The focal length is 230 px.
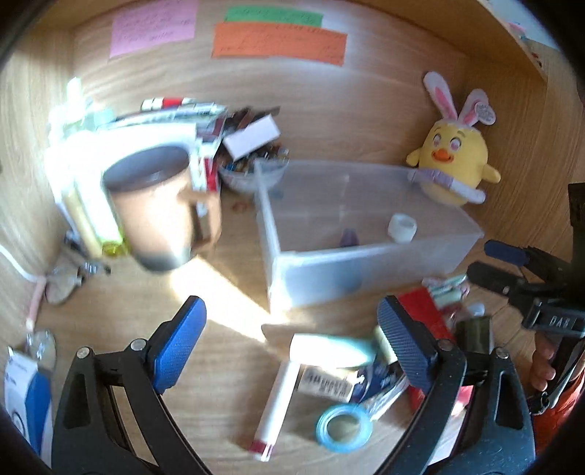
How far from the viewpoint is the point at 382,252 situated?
0.17 meters

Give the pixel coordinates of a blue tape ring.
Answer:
[344, 428]

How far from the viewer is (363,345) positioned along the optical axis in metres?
0.17

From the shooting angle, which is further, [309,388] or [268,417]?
[309,388]

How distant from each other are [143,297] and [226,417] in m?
0.14

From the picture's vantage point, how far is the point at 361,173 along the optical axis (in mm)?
295

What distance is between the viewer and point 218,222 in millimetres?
190

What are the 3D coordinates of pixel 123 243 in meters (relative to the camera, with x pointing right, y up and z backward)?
(-0.206, -0.008, -0.218)

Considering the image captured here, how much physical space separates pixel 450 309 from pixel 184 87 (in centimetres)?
46.3

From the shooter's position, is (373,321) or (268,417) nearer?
(268,417)

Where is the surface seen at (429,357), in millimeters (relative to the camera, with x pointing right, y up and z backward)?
(48, -42, -60)

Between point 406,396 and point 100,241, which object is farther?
point 100,241

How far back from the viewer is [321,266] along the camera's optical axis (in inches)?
6.34

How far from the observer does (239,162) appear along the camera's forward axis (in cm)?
29.3

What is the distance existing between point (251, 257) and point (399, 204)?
10.25 inches

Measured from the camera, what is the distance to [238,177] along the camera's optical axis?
283 mm

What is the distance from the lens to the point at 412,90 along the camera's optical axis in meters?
0.33

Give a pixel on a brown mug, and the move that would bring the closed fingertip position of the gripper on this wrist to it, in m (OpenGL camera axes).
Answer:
[161, 208], offset (-0.110, 0.059, -0.034)

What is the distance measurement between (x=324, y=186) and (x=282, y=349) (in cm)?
21.2
